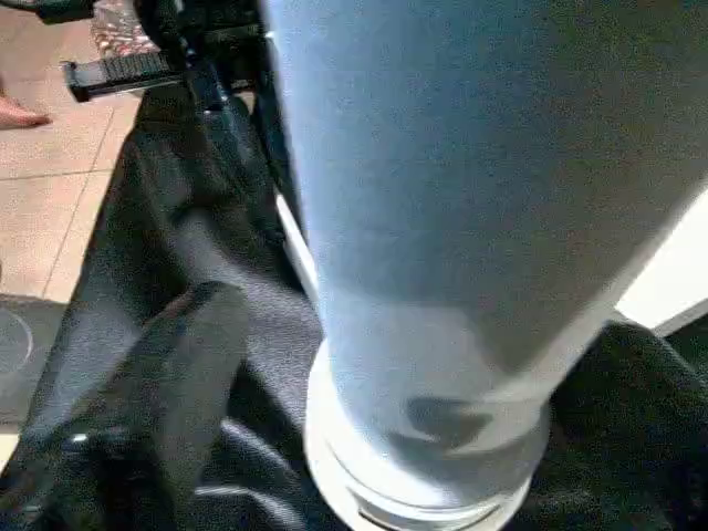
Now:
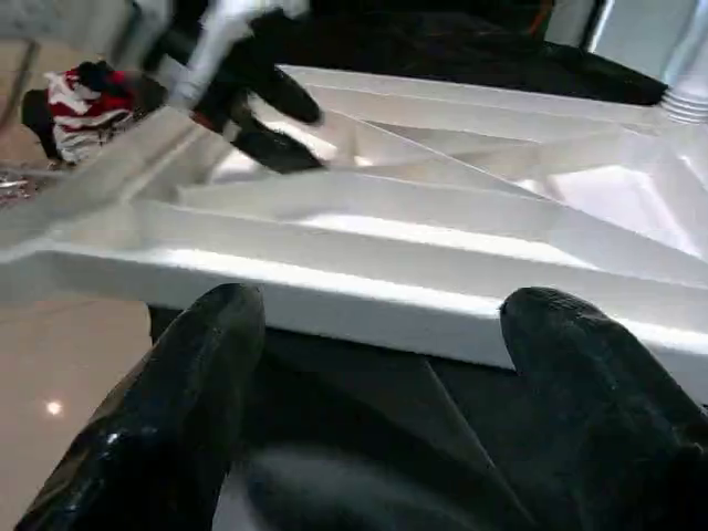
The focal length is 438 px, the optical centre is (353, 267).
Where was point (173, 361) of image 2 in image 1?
on the gripper
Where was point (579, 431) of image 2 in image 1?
on the gripper
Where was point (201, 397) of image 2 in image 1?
on the gripper
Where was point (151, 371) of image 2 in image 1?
on the gripper
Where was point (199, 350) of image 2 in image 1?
on the gripper
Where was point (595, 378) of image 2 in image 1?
on the gripper
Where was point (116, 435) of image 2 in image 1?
on the gripper
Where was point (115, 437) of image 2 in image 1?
on the gripper
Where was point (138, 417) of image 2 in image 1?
on the gripper
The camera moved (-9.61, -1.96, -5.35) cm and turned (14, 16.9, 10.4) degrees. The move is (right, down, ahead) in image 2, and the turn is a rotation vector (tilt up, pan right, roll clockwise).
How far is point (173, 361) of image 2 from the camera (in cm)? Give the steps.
Same point in image 1: it moves with the camera, so can't triangulate
Depth by eye: about 7.2 cm
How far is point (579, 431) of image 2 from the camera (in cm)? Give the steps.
Same point in image 1: it moves with the camera, so can't triangulate
Depth by eye: about 7.4 cm
